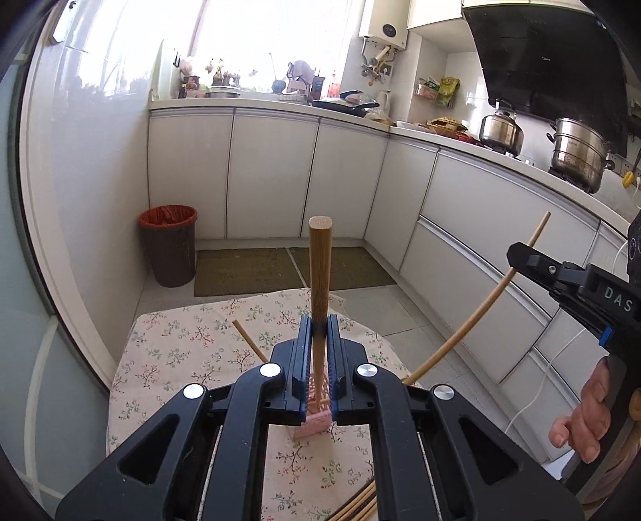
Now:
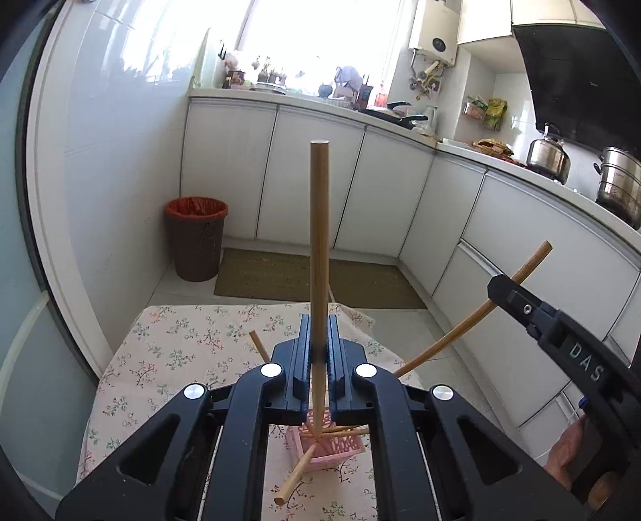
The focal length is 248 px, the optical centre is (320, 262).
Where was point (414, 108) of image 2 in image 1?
[367, 94]
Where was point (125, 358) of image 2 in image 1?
[129, 365]
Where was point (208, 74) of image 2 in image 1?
[165, 84]
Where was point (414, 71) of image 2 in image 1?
[366, 58]
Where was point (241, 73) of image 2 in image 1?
[196, 78]
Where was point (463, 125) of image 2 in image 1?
[416, 106]
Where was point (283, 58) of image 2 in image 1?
[236, 59]
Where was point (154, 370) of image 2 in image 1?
[156, 370]
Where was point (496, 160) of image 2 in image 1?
[448, 139]
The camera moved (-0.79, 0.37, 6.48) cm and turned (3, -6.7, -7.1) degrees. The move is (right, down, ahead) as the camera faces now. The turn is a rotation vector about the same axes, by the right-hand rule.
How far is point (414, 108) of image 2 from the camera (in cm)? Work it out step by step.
Match in image 1: (367, 94)
Lens distortion: too large to triangulate
Depth by eye ≈ 140.7 cm
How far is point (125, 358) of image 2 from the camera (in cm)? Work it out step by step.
Match in image 1: (129, 365)
Lens distortion: too large to triangulate
Depth by eye ≈ 31.7 cm
